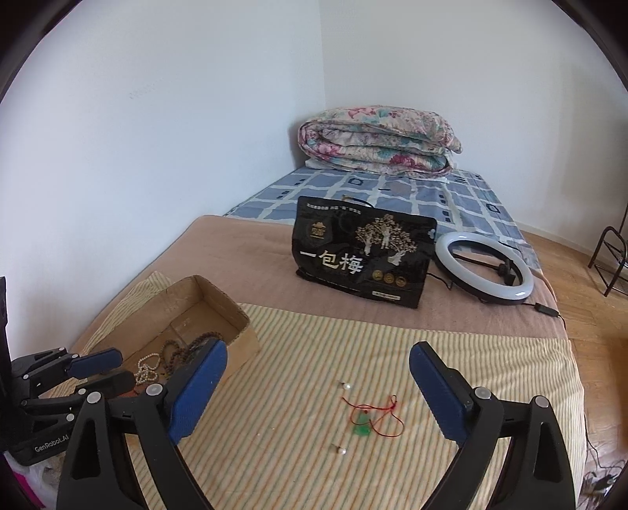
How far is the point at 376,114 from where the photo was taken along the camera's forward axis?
852 mm

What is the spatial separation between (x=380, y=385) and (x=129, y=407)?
0.283 metres

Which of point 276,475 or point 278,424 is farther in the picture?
point 278,424

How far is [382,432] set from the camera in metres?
0.227

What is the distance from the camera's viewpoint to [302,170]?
1117mm

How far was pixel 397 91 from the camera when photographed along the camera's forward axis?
108.2cm

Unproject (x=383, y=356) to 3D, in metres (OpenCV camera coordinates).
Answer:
(0.093, 0.115, 0.309)

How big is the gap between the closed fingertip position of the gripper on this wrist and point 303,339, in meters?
0.222

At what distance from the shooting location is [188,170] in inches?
22.86

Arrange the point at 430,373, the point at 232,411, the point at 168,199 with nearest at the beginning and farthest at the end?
the point at 430,373
the point at 232,411
the point at 168,199

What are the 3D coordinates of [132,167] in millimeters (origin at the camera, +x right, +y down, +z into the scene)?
(-435, -250, 411)

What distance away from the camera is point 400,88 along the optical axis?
1.064 meters

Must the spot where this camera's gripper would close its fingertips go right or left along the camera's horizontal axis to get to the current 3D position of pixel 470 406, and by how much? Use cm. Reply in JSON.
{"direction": "right", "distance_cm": 5.0}

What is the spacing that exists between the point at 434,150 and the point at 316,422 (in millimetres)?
1052

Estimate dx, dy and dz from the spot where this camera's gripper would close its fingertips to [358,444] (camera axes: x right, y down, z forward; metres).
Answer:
(0.047, 0.157, 0.090)

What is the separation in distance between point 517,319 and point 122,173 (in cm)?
88.2

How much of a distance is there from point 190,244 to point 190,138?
31.1 cm

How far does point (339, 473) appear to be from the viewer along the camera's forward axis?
193 millimetres

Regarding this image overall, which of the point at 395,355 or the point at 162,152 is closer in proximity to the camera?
the point at 395,355

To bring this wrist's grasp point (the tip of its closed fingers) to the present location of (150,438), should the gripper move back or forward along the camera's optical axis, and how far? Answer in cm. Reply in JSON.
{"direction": "back", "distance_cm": 8.5}

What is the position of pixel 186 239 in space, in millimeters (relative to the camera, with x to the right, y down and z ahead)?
(-351, -89, 585)

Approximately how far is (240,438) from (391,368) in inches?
8.42

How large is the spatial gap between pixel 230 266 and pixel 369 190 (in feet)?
1.907

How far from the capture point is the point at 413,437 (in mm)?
216

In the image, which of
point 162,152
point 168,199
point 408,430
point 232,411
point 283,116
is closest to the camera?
point 408,430

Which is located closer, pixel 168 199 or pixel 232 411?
pixel 232 411

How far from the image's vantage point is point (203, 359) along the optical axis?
3.45 inches
